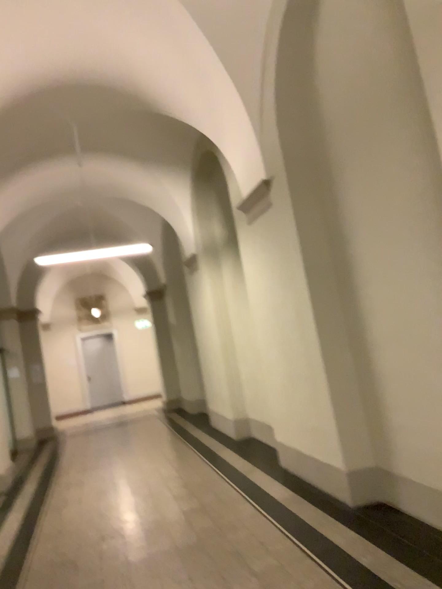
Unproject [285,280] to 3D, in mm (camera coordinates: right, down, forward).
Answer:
(661, -75, 4977)

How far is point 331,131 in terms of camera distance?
419 centimetres

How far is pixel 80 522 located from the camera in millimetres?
4953

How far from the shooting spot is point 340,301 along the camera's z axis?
4.34m

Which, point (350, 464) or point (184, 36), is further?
point (184, 36)

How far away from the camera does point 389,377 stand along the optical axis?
388cm

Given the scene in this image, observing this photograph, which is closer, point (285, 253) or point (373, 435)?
point (373, 435)

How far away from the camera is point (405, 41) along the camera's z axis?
317cm

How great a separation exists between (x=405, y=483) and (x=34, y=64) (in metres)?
4.99

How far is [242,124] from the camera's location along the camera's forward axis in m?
4.94

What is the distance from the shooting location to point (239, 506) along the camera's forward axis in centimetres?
482

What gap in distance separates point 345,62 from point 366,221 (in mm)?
1227

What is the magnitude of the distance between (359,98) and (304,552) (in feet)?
11.0

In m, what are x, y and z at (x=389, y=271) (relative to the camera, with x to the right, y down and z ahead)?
(1.25, -0.12, 3.66)

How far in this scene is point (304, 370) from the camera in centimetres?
486

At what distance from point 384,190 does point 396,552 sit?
2505mm

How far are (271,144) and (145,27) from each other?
1.56 metres

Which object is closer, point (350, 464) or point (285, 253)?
point (350, 464)

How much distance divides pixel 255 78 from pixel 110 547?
4424 mm

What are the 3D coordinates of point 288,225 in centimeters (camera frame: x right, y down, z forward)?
(64, -60, 469)

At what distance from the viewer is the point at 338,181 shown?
421 centimetres
